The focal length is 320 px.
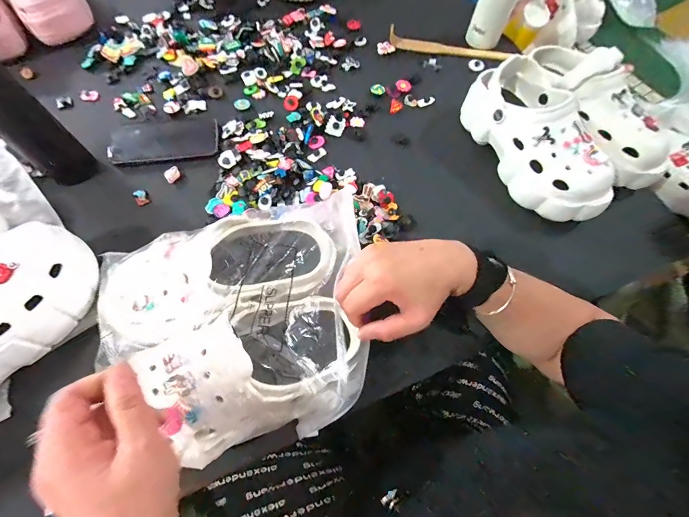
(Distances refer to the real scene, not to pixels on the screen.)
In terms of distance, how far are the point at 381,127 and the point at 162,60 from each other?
41.8 centimetres

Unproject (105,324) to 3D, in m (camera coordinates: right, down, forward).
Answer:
(-0.242, 0.066, 0.320)

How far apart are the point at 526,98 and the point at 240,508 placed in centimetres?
77.9

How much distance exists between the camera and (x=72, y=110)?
528mm

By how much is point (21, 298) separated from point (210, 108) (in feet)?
1.26

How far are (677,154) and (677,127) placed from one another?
8.0cm

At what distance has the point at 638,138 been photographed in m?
0.46

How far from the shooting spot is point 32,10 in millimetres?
535

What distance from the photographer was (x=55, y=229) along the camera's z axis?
378 mm

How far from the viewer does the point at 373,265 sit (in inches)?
11.39

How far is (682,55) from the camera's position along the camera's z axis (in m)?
0.79

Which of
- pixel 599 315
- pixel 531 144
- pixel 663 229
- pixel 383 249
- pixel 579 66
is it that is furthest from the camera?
pixel 663 229

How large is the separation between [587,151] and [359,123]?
0.34 meters

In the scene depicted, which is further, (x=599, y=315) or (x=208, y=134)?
(x=208, y=134)

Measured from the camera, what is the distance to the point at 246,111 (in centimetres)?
54.1

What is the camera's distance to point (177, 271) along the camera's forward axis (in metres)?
0.34

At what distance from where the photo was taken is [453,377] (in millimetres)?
565

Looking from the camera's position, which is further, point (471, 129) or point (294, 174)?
point (471, 129)

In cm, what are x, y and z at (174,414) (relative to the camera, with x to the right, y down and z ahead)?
(-16.0, 14.7, 29.8)

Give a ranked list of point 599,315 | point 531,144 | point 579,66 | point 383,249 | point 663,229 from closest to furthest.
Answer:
point 383,249 < point 599,315 < point 531,144 < point 579,66 < point 663,229

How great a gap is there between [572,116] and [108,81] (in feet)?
2.48

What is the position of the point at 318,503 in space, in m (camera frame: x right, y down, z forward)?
(-0.038, 0.361, 0.467)
